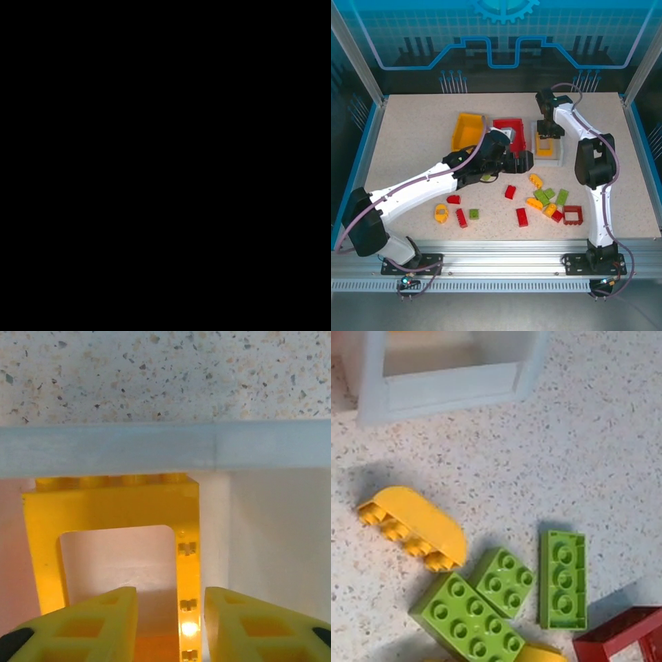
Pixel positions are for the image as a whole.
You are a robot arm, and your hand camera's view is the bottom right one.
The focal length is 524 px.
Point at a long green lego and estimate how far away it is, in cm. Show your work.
Location: (562, 577)
Opposite edges: (562, 531), (562, 629)
Apparent size = 629 - 531 = 98 px
Real size: about 6.4 cm
Depth = focal length * real size / apparent size = 524 * 6.4 / 98 = 34.2 cm
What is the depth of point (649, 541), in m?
0.413
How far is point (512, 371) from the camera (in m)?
0.332
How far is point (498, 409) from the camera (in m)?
0.371
